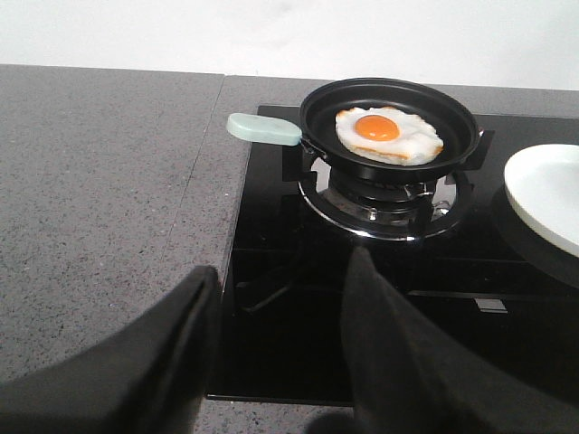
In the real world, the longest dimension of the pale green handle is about 6.2 cm.
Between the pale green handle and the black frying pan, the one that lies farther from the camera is the black frying pan.
